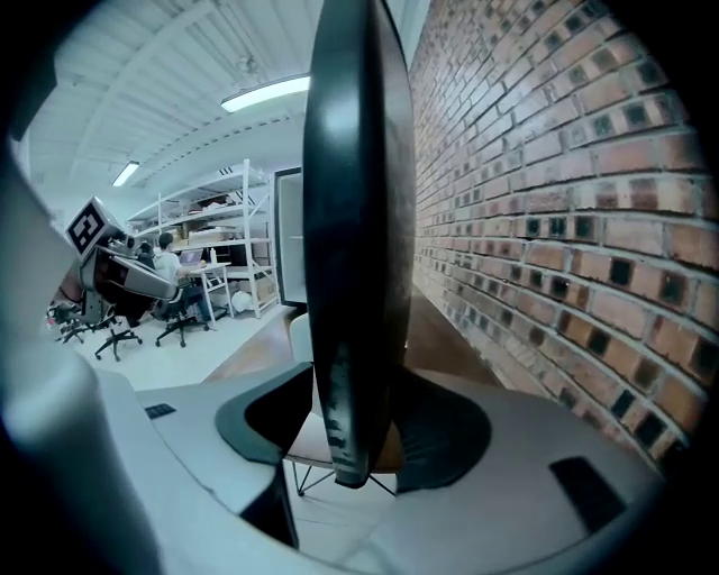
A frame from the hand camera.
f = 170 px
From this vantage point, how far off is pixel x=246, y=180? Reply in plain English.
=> About 161.2 centimetres.
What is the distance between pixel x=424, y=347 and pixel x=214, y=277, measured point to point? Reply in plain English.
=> They're about 238.9 centimetres apart.
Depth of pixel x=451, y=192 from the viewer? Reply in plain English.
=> 66.3 centimetres from the camera.
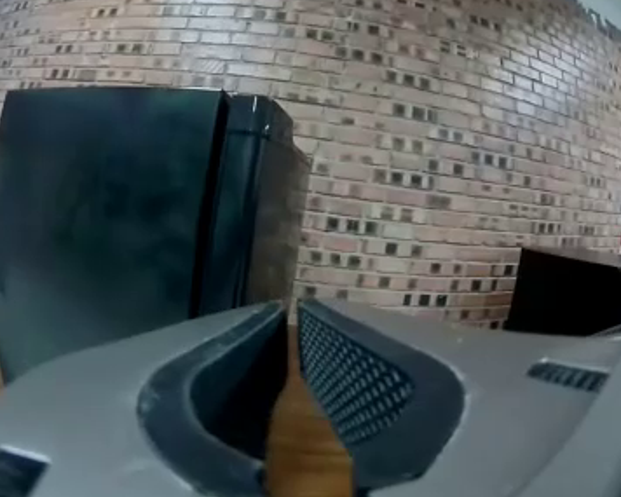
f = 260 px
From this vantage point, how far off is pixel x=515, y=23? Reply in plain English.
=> About 75.4 centimetres.
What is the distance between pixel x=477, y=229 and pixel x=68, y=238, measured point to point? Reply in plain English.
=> They're about 114.0 centimetres apart.
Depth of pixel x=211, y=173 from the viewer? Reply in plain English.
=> 17.2 centimetres from the camera.
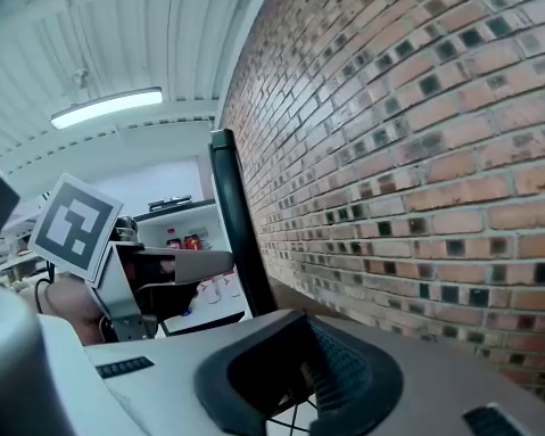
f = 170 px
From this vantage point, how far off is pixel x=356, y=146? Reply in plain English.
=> About 44.7 centimetres.
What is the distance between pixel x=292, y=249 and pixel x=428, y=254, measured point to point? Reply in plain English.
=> They're about 70.4 centimetres apart.
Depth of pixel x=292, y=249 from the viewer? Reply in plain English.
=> 95.5 centimetres from the camera.
